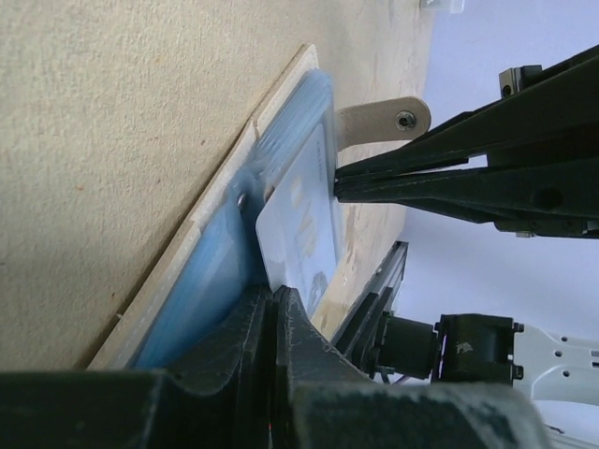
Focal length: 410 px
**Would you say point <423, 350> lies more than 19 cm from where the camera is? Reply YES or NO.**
YES

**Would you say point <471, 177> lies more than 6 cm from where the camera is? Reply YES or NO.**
YES

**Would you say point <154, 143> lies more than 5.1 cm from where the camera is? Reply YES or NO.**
YES

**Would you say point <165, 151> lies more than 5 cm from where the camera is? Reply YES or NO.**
YES

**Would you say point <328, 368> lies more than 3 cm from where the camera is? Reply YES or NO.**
YES

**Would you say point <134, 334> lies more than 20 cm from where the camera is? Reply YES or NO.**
NO

